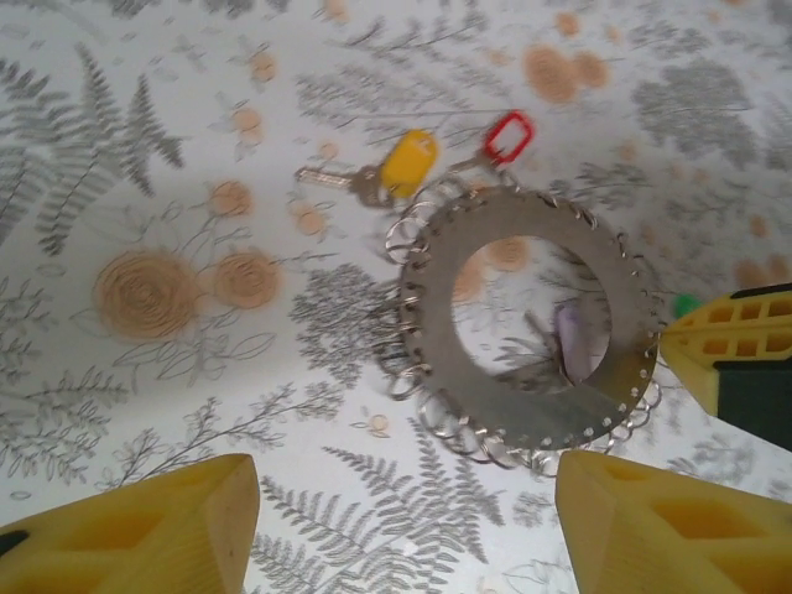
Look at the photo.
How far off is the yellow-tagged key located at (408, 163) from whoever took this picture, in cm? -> Roughly 26.7 centimetres from the viewpoint.
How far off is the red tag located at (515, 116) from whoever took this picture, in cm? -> Roughly 30.9 centimetres from the viewpoint.
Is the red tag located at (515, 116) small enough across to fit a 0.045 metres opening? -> yes
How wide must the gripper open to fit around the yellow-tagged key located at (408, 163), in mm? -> Approximately 23 millimetres.
